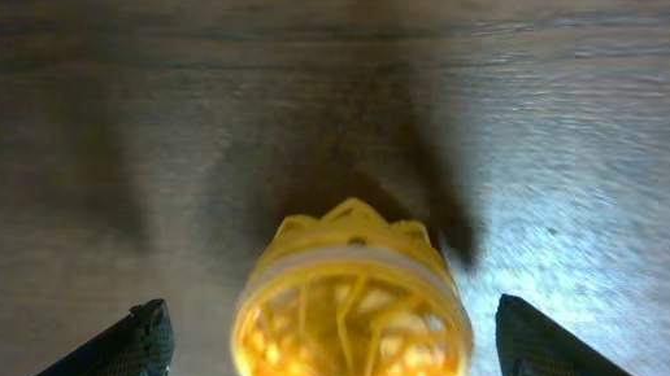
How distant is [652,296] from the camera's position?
110 millimetres

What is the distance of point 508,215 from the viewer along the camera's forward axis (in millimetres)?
102

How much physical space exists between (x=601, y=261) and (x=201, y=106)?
4.08 inches

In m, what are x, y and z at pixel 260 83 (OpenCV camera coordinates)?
(-0.016, -0.023, 0.091)

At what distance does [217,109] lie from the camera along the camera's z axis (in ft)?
0.311

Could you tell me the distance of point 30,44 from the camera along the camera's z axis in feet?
0.295

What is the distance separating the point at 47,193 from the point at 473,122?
107 millimetres

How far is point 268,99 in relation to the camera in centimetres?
9.3

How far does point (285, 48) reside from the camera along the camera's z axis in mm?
88

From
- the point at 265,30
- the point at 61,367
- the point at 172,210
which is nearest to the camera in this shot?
the point at 61,367

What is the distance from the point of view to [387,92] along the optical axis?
0.298ft

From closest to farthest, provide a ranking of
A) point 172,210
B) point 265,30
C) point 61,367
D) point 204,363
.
1. point 61,367
2. point 265,30
3. point 172,210
4. point 204,363

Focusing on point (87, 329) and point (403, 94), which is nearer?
point (403, 94)

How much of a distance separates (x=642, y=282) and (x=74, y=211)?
146 mm

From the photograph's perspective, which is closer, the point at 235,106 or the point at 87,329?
the point at 235,106

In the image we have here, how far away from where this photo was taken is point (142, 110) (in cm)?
9.5

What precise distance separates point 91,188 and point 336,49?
71 millimetres

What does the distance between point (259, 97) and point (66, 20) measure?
0.045 m

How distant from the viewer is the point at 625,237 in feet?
0.338

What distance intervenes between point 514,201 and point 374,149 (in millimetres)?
36

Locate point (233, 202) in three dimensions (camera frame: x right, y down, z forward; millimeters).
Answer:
(-25, 4, 105)

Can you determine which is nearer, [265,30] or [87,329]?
[265,30]

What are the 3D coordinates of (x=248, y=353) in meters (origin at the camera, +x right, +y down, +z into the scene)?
(-0.019, 0.035, 0.091)
